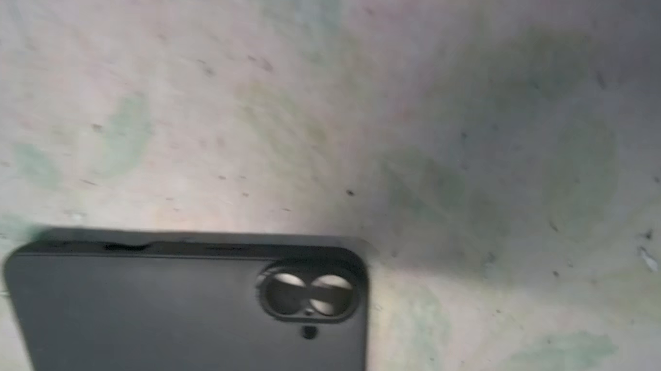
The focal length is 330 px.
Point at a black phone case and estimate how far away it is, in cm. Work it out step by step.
Position in the image: (154, 323)
Edges: (17, 318), (366, 333)
Span in the image = sqrt((366 - 17)**2 + (333 - 318)**2) = 349 px
Real span ~ 14.8 cm
Depth = focal length * real span / span in the image = 330 * 14.8 / 349 = 14.0 cm
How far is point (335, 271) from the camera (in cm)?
12.5
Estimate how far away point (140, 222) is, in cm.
13.4
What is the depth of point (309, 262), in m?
0.126
